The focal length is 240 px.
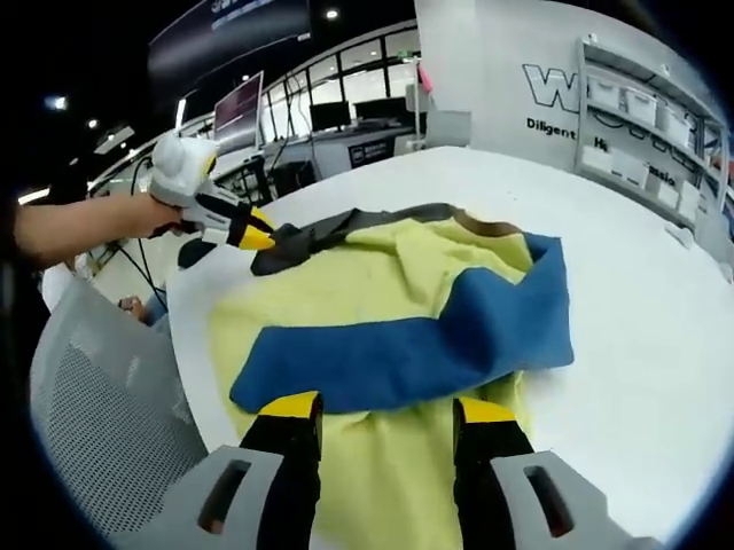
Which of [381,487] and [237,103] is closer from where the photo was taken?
[381,487]

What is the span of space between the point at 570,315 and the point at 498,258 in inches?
4.31

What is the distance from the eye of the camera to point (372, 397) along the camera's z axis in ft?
0.485

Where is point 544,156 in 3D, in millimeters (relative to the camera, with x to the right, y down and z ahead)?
(1647, -1311, 1758)

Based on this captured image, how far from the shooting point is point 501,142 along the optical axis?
6.409 ft

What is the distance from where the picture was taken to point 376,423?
5.63 inches

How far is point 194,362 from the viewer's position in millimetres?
188

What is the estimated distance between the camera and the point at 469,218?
0.319 metres

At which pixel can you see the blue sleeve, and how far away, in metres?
(436, 344), 0.167 metres

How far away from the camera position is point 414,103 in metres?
1.991

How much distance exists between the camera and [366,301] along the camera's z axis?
23.2 centimetres

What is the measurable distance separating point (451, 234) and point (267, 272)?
252 millimetres

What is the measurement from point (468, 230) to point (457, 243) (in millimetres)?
28

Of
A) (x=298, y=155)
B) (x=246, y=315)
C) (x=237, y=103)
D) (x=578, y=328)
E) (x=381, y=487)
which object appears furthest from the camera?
(x=298, y=155)

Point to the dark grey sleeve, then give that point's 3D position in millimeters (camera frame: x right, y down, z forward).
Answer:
(334, 229), at (-67, -83, 343)

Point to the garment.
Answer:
(334, 299)

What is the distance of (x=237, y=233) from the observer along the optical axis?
24.8 cm

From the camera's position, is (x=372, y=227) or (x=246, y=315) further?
(x=372, y=227)

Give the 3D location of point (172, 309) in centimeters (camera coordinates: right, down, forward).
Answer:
(-30.7, 3.5, 25.9)

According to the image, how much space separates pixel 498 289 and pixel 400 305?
0.305 feet
